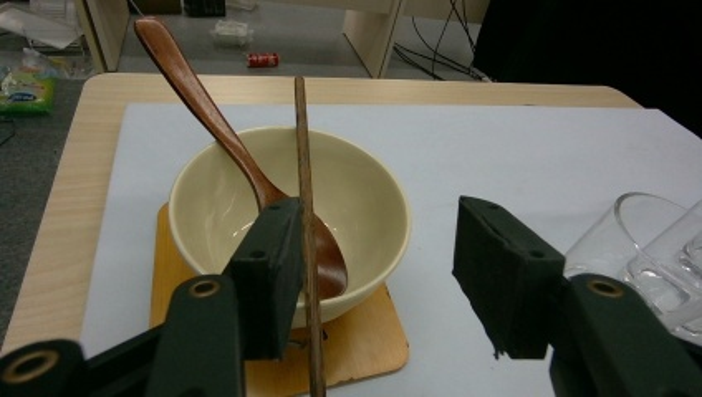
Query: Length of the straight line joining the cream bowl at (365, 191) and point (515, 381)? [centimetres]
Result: 14.6 cm.
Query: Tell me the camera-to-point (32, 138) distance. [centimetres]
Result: 112.1 cm.
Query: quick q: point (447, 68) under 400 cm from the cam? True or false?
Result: True.
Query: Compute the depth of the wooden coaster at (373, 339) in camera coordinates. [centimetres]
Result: 20.9 cm.
